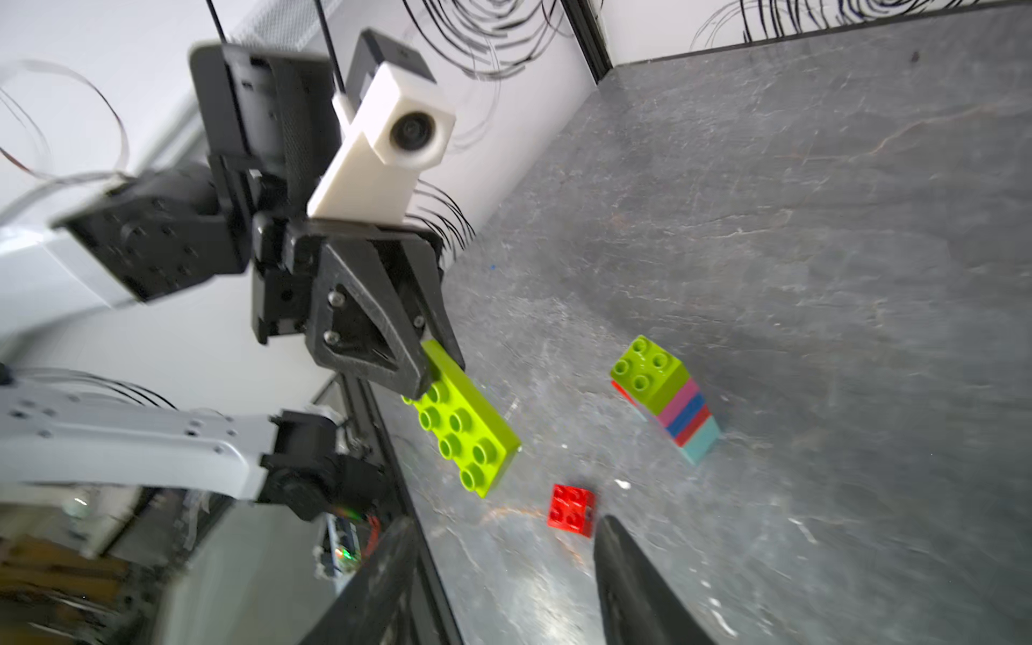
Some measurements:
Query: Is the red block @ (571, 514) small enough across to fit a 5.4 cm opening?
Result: Yes.
